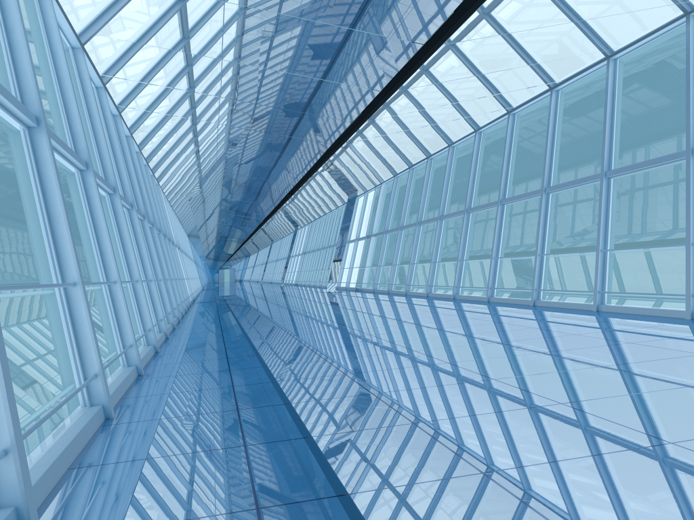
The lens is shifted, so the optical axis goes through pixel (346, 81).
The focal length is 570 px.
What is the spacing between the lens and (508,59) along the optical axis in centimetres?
907

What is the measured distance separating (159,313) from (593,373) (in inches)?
295

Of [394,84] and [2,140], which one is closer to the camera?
[394,84]

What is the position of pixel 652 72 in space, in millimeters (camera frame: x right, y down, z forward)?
(25496, -717, 47915)

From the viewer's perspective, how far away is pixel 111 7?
742 cm

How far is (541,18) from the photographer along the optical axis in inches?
289

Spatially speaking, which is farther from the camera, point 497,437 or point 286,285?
point 286,285

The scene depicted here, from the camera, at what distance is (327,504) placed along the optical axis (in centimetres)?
237

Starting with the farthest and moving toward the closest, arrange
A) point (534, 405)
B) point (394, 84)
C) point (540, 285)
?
point (540, 285)
point (394, 84)
point (534, 405)

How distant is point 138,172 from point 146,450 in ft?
38.2

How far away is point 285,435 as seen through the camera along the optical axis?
340 centimetres

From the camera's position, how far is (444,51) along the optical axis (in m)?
7.62

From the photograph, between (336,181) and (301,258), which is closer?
(336,181)

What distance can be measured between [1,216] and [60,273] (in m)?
21.0

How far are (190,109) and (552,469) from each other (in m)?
9.91

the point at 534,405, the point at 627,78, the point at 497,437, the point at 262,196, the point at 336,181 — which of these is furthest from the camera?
the point at 627,78

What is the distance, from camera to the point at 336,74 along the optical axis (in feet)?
28.3

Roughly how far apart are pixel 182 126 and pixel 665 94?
149 feet

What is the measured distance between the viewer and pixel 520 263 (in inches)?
1382

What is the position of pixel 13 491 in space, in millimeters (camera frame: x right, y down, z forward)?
(-1354, 1664, 2328)

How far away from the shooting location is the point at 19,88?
4.72 metres

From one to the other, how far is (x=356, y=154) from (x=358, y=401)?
34.9ft

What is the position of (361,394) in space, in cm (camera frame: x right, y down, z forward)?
(11, 239, 437)
